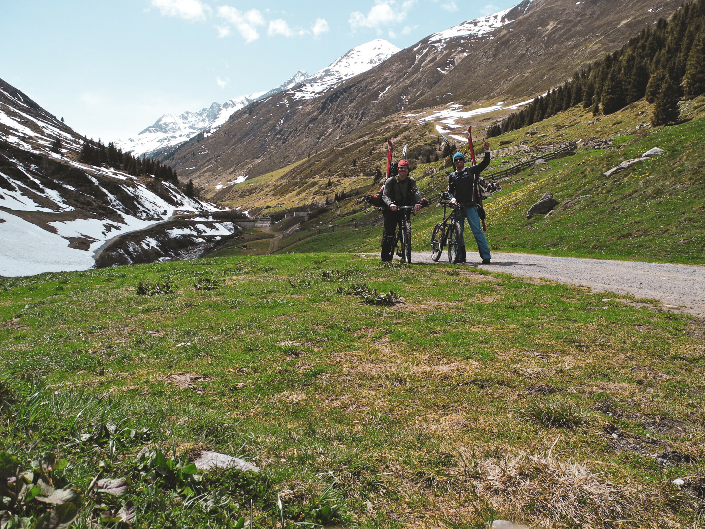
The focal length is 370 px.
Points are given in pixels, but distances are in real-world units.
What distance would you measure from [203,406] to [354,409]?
5.39 feet

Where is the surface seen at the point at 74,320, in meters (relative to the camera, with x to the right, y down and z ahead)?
(-6.19, 1.26, 8.16)

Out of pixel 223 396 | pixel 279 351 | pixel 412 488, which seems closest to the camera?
pixel 412 488

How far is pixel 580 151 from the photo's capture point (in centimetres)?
4697

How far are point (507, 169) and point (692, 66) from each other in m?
28.1

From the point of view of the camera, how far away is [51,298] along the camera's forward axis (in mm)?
11445

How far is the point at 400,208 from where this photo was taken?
1436 cm

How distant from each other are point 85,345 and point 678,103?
6746 centimetres

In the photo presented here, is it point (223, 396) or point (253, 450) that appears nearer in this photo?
point (253, 450)

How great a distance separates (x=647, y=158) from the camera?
23.4 meters

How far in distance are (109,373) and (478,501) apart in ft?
16.1

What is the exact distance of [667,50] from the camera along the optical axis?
65.2 m

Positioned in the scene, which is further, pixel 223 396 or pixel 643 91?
pixel 643 91

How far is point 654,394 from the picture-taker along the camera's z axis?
154 inches

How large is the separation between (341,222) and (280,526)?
73344mm

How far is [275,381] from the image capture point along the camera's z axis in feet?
15.9

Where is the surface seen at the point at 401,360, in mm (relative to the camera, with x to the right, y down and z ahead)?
(737, 1432, 5477)

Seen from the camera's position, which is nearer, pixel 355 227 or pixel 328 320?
pixel 328 320

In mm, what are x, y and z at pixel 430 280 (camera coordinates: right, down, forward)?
(2444, 494, 11516)

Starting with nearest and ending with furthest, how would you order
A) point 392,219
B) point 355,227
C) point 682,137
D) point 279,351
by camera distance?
point 279,351
point 392,219
point 682,137
point 355,227

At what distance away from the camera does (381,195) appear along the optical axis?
1455cm

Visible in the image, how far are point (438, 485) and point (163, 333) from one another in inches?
242

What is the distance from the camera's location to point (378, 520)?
7.87 ft
